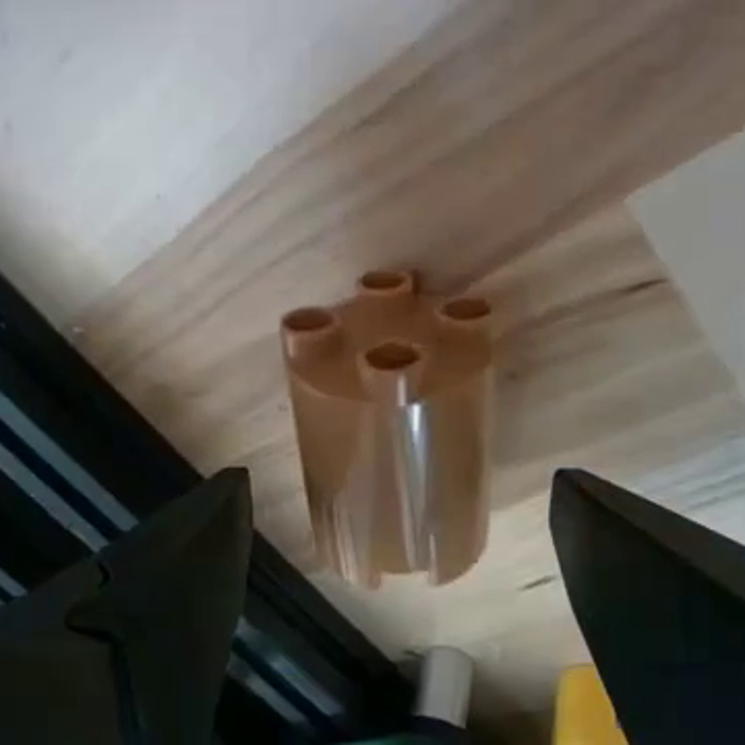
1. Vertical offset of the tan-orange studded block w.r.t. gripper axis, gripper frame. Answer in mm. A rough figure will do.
up by 18 millimetres
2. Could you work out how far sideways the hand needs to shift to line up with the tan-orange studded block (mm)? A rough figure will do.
left by 5 millimetres
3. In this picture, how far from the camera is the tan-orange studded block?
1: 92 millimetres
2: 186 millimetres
1
